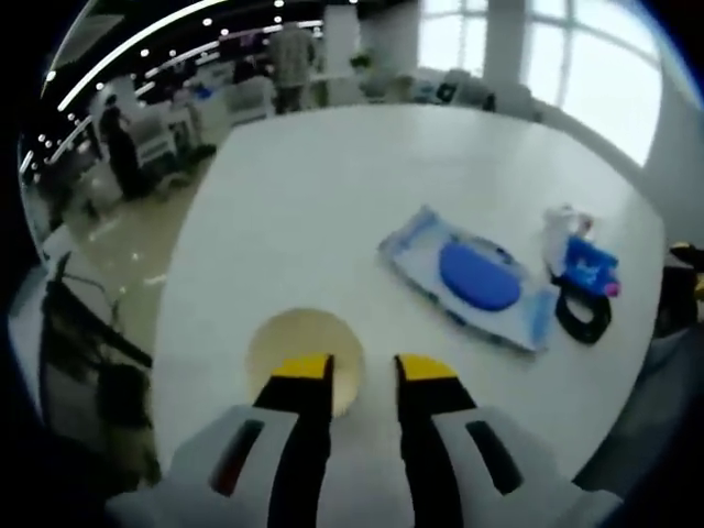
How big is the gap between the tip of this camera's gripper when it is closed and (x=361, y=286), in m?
0.117

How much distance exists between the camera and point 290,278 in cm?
24.5

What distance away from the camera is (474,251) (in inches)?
10.13

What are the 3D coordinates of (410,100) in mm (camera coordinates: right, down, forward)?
(604, -1933, 2333)

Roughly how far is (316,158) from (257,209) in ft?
0.614

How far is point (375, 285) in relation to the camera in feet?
0.787

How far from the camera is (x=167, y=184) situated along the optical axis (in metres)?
1.919

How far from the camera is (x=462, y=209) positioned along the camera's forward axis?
1.086ft

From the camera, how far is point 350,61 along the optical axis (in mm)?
2447

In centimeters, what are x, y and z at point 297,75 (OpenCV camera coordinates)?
(-61.9, -178.9, 169.4)

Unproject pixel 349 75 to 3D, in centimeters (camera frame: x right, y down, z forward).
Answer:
(-13.9, -212.9, 209.4)

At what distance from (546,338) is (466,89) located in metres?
2.358

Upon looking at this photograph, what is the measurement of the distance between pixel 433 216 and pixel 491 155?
39.6 centimetres

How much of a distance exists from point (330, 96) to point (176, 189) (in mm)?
2131

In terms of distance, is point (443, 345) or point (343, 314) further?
point (343, 314)

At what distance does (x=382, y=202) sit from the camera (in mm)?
336

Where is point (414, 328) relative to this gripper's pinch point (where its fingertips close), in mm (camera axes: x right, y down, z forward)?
(52, 13, 83)

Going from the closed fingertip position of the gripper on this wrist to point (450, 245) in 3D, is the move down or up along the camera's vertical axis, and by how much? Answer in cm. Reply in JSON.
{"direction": "up", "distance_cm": 6.6}

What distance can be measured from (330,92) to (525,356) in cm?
293.6

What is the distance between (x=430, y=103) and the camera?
2.187 metres

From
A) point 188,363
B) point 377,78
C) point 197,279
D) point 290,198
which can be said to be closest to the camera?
point 188,363

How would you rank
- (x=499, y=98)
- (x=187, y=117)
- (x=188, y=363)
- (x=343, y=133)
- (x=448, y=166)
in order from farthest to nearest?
1. (x=187, y=117)
2. (x=499, y=98)
3. (x=343, y=133)
4. (x=448, y=166)
5. (x=188, y=363)

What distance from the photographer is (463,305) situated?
209 millimetres

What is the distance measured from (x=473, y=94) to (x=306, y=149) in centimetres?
212.8

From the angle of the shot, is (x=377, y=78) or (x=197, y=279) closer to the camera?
(x=197, y=279)

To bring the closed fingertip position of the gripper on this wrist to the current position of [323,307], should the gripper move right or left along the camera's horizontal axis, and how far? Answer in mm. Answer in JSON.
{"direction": "left", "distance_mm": 34}
